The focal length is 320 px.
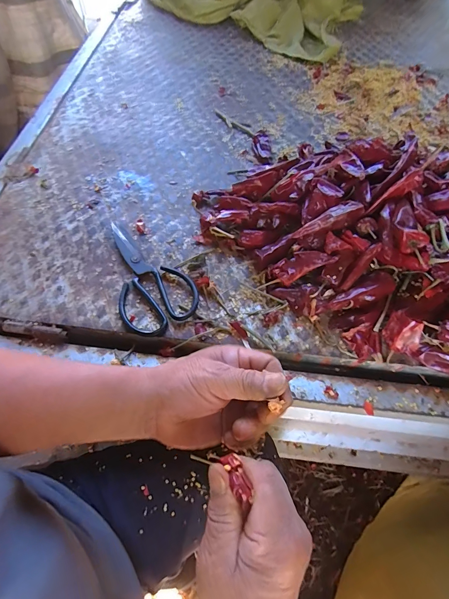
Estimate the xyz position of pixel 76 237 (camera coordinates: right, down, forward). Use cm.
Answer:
(-22.4, -9.4, 48.8)

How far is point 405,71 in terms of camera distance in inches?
28.94

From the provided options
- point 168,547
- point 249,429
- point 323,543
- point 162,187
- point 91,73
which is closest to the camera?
point 249,429

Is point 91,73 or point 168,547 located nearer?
point 168,547

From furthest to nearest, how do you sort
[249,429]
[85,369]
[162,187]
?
[162,187], [85,369], [249,429]

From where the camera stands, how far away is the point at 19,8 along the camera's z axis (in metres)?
1.128

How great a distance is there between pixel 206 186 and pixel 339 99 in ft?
1.235

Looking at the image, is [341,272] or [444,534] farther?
[444,534]

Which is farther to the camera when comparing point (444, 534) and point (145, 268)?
point (444, 534)

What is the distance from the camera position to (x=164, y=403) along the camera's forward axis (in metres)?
0.259

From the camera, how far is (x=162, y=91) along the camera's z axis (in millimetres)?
732

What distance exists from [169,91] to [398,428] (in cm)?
79.9

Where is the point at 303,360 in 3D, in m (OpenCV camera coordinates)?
(0.102, 0.079, 0.416)

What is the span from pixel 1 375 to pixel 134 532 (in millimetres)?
266

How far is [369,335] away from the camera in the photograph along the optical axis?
15.71 inches

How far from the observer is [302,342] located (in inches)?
16.01

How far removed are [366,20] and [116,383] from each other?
114.6 centimetres

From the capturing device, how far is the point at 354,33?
88.0 cm

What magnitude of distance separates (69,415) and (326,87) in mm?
796

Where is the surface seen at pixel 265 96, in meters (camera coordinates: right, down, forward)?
(0.090, -0.445, 0.711)

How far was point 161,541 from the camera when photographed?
1.316 ft

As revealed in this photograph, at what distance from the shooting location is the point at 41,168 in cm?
57.5

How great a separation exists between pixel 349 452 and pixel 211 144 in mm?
631
